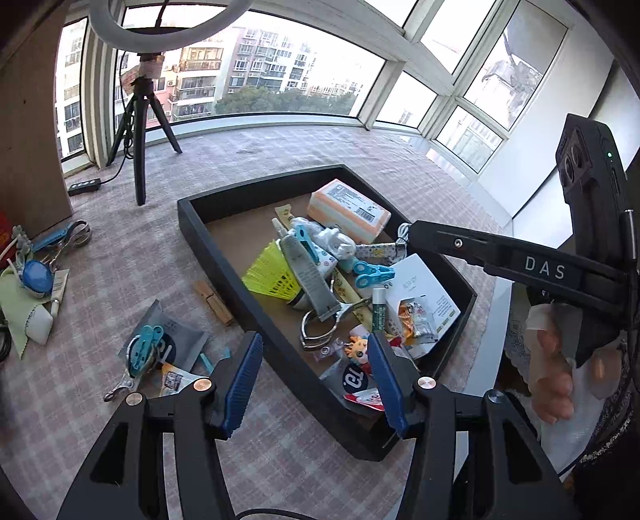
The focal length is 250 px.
What's the spatial distance between the small snack packet seen at column 414, row 322 and the wooden clothespin seen at column 213, row 302 in mm?
distance from the small snack packet seen at column 414, row 322 to the wooden clothespin seen at column 213, row 302 is roughly 230 mm
What is the direct line distance between the white box seen at column 423, row 288 and the blue peg seen at column 207, row 361 in mm?
The estimated distance from the blue peg seen at column 207, row 361 to the white box seen at column 423, row 288 is 289 mm.
Pick the nearer of the black tray seen at column 208, row 256 and the sachet seen at column 173, row 379.
Comparing how far the black tray seen at column 208, row 256 and the sachet seen at column 173, row 379 are from the camera, the nearer is the sachet.
